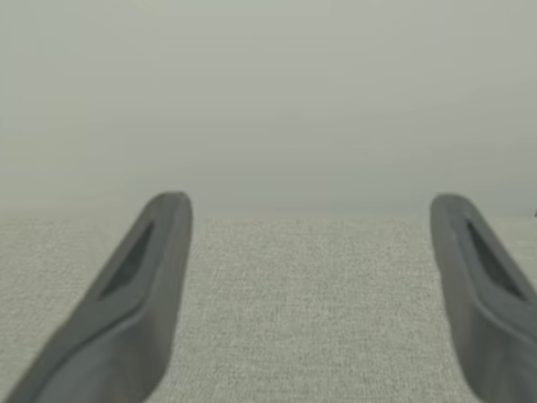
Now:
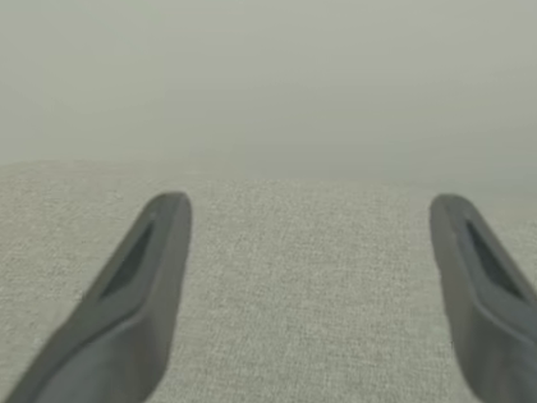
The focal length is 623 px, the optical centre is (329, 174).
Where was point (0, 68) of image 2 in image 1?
out of view
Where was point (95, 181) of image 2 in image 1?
[25, 233]
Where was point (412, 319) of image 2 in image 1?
[339, 347]
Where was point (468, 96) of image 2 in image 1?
[401, 117]
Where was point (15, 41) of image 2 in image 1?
out of view
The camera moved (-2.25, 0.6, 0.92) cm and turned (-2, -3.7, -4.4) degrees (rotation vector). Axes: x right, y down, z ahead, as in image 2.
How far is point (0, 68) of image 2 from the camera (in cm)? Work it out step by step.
Same point in image 1: out of view, so can't triangulate
Depth ≈ 78.3 cm
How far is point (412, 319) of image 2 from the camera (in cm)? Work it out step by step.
Same point in image 1: (339, 347)
Lens distortion: small
Without the rotation = (339, 347) rotated by (2, 3.7, 4.4) degrees = (367, 326)
Disparity in x = 367 − 412 = -45 px
Pixels from centre = 367 − 329 = 38 px
Depth = (focal length × move right − pixels from centre × move ahead) ÷ disparity = (623 × (-2.25) − 38 × 0.92) ÷ (-45) = (-1401.75 − 34.96) ÷ (-45) = -1436.71 ÷ (-45) = 31.9 cm
